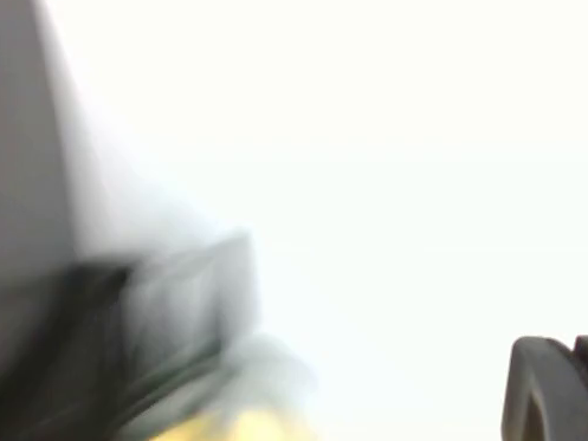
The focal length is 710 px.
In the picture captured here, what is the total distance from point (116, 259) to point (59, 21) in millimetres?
221

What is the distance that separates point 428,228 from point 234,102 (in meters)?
0.211

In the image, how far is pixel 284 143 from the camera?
0.645 m

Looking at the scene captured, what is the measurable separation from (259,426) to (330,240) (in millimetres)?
184

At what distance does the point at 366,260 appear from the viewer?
67.2 centimetres

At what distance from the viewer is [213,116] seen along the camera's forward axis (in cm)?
64.1

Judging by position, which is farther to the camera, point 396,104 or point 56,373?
point 396,104

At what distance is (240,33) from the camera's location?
618 mm

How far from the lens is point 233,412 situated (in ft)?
1.899

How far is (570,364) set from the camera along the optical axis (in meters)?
0.099

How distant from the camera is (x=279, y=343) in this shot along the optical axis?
2.296 ft

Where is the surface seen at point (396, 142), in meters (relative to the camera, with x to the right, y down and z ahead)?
(0.092, -0.070, 0.640)

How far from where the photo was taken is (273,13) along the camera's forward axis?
61.3 centimetres

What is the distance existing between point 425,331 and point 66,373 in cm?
33.6

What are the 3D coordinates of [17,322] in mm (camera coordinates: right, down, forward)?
(-194, 71, 502)

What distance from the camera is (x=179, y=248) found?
67.7cm

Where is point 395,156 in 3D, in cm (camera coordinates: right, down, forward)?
(9.2, -5.8, 64.3)

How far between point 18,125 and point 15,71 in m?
0.046

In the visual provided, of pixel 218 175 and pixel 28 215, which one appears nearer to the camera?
pixel 28 215

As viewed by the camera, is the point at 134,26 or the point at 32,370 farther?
the point at 134,26

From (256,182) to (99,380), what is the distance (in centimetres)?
22.0
